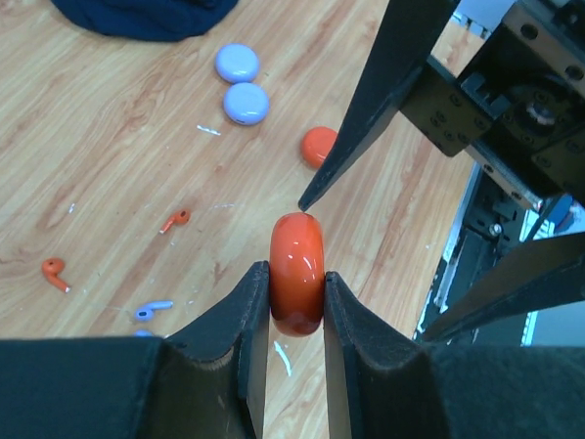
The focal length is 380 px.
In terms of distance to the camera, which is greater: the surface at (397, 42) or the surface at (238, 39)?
the surface at (238, 39)
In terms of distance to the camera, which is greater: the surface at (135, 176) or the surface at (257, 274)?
the surface at (135, 176)
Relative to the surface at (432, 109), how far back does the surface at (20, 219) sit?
15.9 centimeters
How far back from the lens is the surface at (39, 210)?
35.1 centimeters
